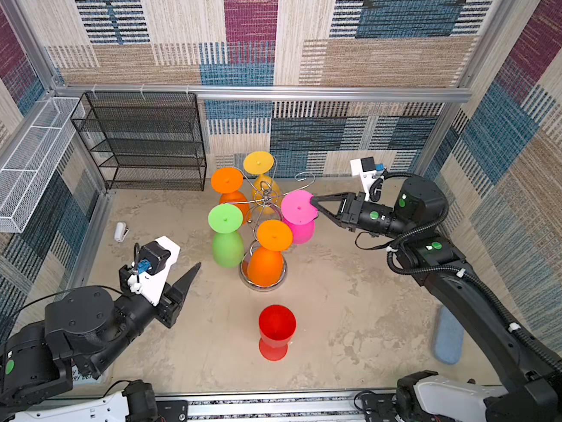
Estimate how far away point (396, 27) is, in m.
0.858
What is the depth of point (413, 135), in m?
1.141
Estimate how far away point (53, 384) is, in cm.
37.2
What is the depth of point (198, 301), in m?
0.940
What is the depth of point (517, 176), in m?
0.801
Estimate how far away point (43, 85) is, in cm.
92.4
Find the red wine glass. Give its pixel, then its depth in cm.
(277, 326), 79.6 cm
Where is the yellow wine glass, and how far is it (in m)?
(267, 195), 0.741 m
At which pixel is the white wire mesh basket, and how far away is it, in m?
(7, 202), 0.720 m
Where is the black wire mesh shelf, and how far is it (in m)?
(139, 141), 1.126 m
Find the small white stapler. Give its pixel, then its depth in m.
(121, 230), 1.053 m
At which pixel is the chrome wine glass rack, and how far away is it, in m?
(265, 287), 0.964 m
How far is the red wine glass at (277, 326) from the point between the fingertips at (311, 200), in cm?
33.1
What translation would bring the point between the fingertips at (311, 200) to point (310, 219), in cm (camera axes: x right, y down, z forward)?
-0.3, 4.0, -0.1
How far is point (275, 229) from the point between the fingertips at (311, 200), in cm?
9.7
